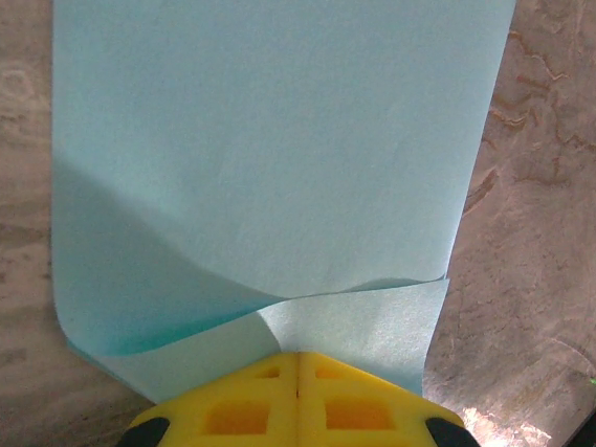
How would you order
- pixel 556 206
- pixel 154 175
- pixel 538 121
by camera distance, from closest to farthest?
pixel 154 175 < pixel 538 121 < pixel 556 206

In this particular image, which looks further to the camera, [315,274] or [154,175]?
[315,274]

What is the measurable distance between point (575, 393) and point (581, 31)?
21.8 centimetres

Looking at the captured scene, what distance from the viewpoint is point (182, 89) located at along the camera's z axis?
6.3 cm

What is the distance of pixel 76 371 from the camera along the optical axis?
0.210ft

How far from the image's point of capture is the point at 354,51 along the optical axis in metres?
0.082

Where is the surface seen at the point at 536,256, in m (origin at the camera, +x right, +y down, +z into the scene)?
(0.094, 0.013, 0.163)

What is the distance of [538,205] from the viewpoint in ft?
0.498

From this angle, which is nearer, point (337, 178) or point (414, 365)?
point (337, 178)

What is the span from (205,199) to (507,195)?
4.19 inches

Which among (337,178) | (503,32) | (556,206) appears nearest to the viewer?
(337,178)

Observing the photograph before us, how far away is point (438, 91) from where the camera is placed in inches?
3.95

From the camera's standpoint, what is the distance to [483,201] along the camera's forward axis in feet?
0.416

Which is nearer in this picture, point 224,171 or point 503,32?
point 224,171

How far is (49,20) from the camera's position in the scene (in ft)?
0.166

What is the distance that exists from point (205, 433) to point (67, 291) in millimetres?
30

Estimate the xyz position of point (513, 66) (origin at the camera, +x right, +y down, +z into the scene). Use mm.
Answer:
(62, -45, 118)

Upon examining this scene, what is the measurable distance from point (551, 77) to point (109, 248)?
0.141 metres

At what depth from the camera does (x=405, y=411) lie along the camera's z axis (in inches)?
2.58

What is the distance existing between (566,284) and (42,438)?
20.9 centimetres

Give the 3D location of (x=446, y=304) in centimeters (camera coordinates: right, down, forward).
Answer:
(4.6, 2.5, 12.9)

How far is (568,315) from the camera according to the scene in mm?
205

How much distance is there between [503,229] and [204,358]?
10.9 centimetres
